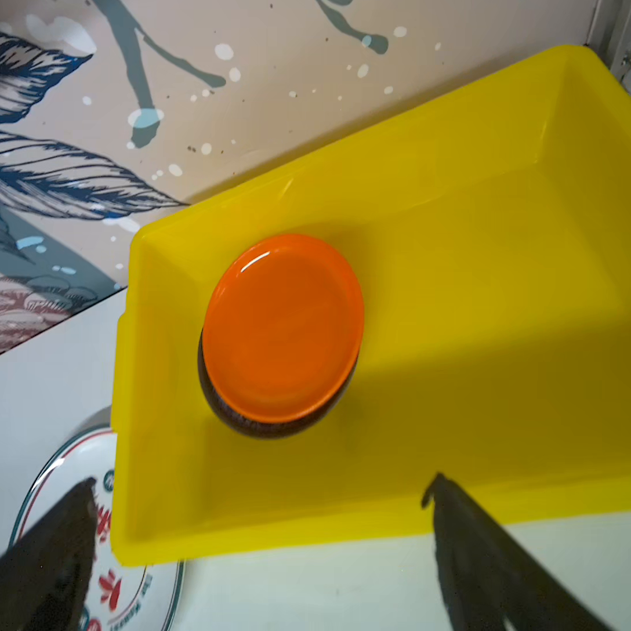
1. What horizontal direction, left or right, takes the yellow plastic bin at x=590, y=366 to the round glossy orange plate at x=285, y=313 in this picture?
Left.
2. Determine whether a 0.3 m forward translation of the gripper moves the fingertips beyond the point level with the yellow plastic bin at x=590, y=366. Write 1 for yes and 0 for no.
1
